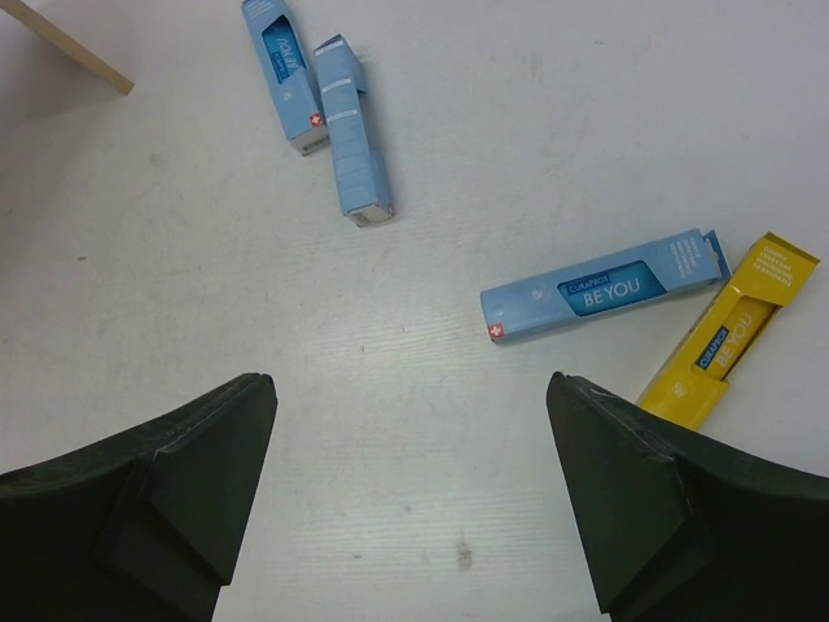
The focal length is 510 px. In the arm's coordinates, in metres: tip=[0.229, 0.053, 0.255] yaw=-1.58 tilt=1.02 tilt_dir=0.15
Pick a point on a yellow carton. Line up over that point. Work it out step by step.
Yellow carton: at (689, 385)
Going straight down, the gripper lands at: (488, 377)
Error right in the image ~ 0.134 m
Error up in the image ~ -0.005 m
Image right, in the arm's axes = (cos(yaw), sin(yaw)) = (cos(-1.58), sin(-1.58)) = (-0.009, -1.000)
Image up, in the arm's axes = (-sin(yaw), cos(yaw)) = (1.000, -0.009)
Move = error right * image right + error up * image up = 0.134 * (-0.009, -1.000) + (-0.005) * (1.000, -0.009) = (-0.006, -0.134) m
New position = tip + move = (0.229, 0.053) + (-0.006, -0.134) = (0.223, -0.081) m
Length of the move = sqrt((-0.006)**2 + (-0.134)**2) = 0.134 m
Lined up already (within 0.02 m)? 0.134 >= 0.02, so no
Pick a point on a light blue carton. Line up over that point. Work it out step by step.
Light blue carton: at (289, 78)
Going straight down, the gripper lands at: (488, 377)
Error right in the image ~ -0.169 m
Error up in the image ~ 0.263 m
Image right, in the arm's axes = (cos(yaw), sin(yaw)) = (cos(-1.58), sin(-1.58)) = (-0.009, -1.000)
Image up, in the arm's axes = (-sin(yaw), cos(yaw)) = (1.000, -0.009)
Move = error right * image right + error up * image up = -0.169 * (-0.009, -1.000) + 0.263 * (1.000, -0.009) = (0.265, 0.167) m
New position = tip + move = (0.229, 0.053) + (0.265, 0.167) = (0.494, 0.220) m
Length of the move = sqrt(0.265**2 + 0.167**2) = 0.313 m
Lined up already (within 0.02 m)? 0.313 >= 0.02, so no
